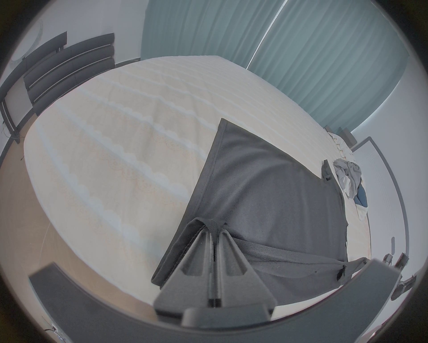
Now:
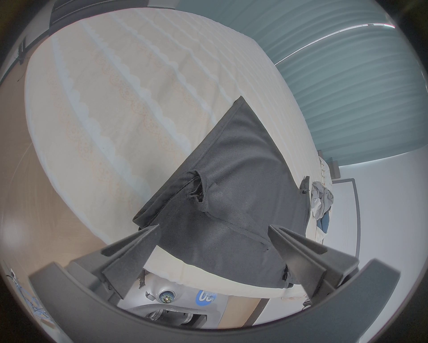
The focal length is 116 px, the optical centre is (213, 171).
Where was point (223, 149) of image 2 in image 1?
[222, 180]
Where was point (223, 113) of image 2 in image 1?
[210, 143]
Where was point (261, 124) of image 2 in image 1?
[254, 135]
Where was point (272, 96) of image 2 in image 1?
[255, 100]
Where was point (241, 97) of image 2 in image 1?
[222, 119]
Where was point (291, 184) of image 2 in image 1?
[311, 178]
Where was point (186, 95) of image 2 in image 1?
[168, 142]
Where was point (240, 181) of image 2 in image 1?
[252, 205]
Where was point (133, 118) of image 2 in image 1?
[127, 185]
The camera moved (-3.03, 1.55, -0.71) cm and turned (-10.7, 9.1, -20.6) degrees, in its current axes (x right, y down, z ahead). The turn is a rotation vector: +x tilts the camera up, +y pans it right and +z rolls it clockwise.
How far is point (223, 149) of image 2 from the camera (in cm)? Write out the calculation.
Match in image 1: (222, 180)
Lens distortion: small
Without the rotation = (222, 180) rotated by (10.7, -9.1, 20.6) degrees = (204, 158)
Shift in x = 204 - 223 = -19 px
Pixels from centre = 204 - 213 = -9 px
Depth = (focal length · move right - pixels from centre · move ahead) / shift = (116 · (-3.03) - (-9) · (-0.71)) / (-19) = (-351.48 - 6.39) / (-19) = -357.87 / (-19) = 18.8 cm
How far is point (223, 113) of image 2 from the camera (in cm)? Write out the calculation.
Match in image 1: (210, 143)
Lens distortion: small
Without the rotation = (210, 143) rotated by (10.7, -9.1, 20.6) degrees = (206, 116)
Shift in x = 206 - 223 = -17 px
Pixels from centre = 206 - 213 = -7 px
Depth = (focal length · move right - pixels from centre · move ahead) / shift = (116 · (-3.03) - (-7) · (-0.71)) / (-17) = (-351.48 - 4.97) / (-17) = -356.45 / (-17) = 21.0 cm
